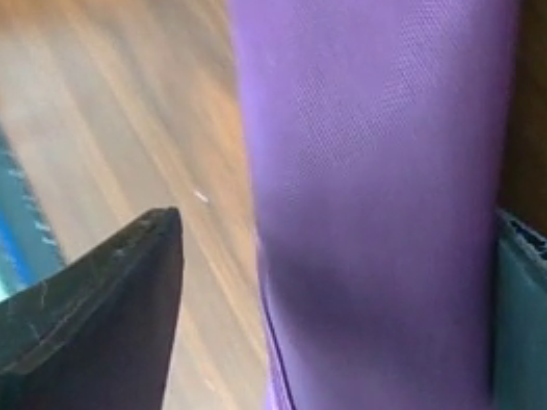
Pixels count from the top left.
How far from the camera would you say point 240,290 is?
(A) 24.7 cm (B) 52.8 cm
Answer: A
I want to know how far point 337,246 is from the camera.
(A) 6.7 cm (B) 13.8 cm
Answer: B
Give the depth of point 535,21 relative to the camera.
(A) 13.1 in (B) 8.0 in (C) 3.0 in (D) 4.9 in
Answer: D
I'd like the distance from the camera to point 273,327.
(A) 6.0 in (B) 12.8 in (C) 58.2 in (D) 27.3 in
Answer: A
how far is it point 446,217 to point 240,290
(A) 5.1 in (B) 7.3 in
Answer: A
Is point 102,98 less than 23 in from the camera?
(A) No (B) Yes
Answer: B
